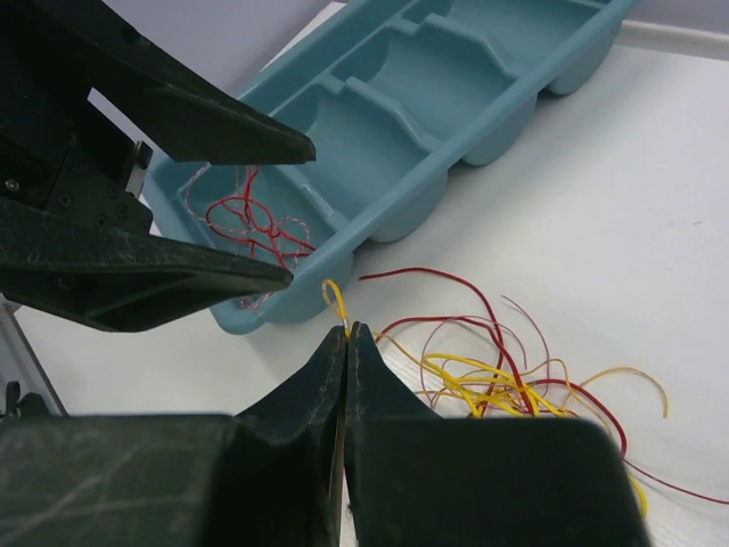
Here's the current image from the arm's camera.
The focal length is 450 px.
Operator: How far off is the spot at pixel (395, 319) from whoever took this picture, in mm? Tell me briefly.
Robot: Estimated at 419 millimeters.
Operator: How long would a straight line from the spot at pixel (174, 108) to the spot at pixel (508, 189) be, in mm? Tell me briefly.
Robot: The distance is about 347 millimeters.
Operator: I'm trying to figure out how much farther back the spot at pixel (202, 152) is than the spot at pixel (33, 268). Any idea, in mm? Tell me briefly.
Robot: My estimate is 72 millimeters.
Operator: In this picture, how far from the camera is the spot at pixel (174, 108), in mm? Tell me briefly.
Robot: About 182 millimeters.
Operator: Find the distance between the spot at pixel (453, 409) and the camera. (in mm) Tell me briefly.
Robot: It's 360 millimeters away.
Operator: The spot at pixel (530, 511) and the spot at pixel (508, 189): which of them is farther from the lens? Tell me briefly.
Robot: The spot at pixel (508, 189) is the more distant one.
